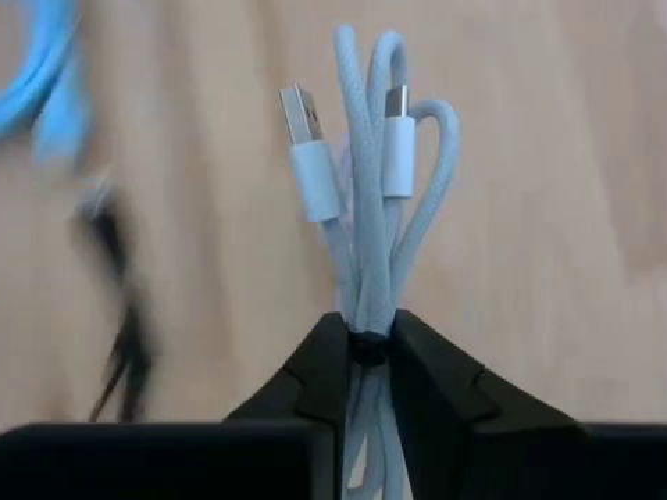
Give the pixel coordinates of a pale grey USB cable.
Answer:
(363, 209)

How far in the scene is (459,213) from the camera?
0.216 meters

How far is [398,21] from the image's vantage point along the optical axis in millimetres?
230

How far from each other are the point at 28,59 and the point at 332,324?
0.785 ft

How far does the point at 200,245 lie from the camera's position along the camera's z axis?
0.226m

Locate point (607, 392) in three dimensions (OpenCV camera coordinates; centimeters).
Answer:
(12.2, 6.3, 20.1)

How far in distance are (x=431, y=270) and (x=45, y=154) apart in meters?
0.215

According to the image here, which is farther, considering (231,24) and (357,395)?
(231,24)

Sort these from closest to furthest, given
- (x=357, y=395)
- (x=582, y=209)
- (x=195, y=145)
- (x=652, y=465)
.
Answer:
(x=652, y=465) < (x=357, y=395) < (x=582, y=209) < (x=195, y=145)

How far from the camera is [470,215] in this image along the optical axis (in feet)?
0.707

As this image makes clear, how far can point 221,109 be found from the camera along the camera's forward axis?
0.234 meters

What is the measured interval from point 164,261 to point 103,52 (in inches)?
4.90

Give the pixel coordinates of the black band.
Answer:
[363, 346]

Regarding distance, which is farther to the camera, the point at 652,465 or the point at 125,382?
the point at 125,382

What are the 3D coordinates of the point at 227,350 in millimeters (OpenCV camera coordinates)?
(-52, 49, 218)

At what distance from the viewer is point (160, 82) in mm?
239

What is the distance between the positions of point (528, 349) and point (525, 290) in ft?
0.087

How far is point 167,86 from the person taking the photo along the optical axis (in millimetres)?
238

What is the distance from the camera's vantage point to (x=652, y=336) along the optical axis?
20.2cm
